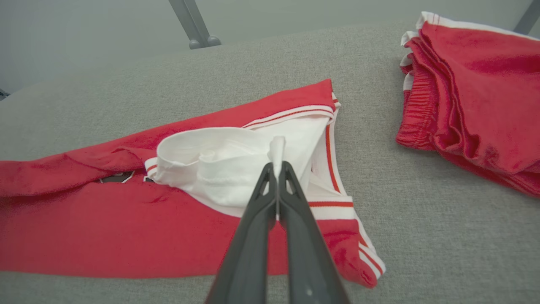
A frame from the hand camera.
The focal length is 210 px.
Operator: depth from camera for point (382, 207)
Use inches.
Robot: I'd estimate 6.2 in.
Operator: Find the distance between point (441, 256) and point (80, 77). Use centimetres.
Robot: The distance is about 60.3 cm.
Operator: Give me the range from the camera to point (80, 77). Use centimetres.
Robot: I'd say 40.3 cm.
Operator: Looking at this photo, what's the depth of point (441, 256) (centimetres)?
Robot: 13.6 cm, roughly.
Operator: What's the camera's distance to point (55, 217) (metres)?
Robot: 0.207 m or so.
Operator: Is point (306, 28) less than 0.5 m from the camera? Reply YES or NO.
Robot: NO.
